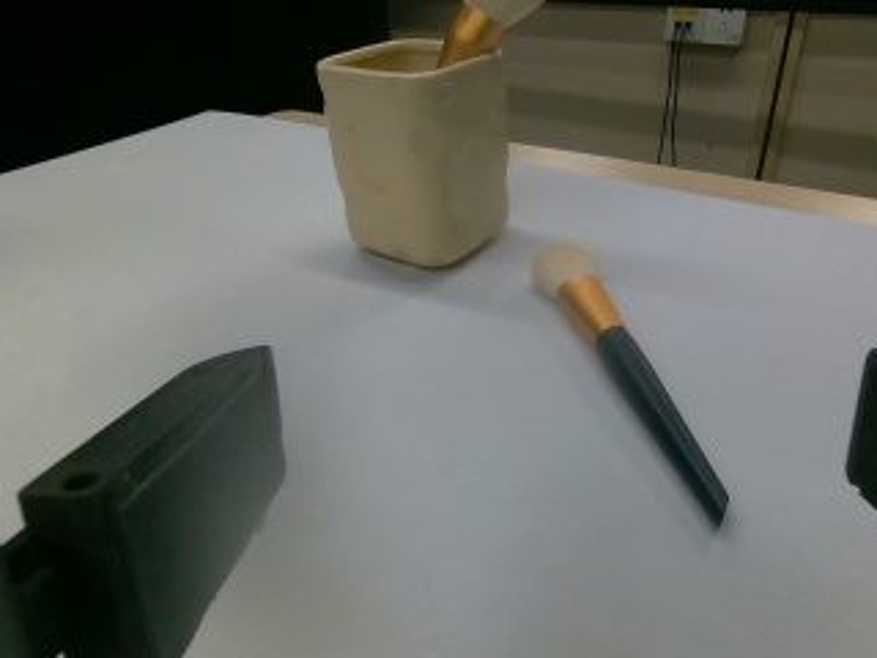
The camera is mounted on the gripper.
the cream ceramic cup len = 0.140m.
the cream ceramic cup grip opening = 0.094m.
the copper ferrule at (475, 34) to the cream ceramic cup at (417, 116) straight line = 0.060m.
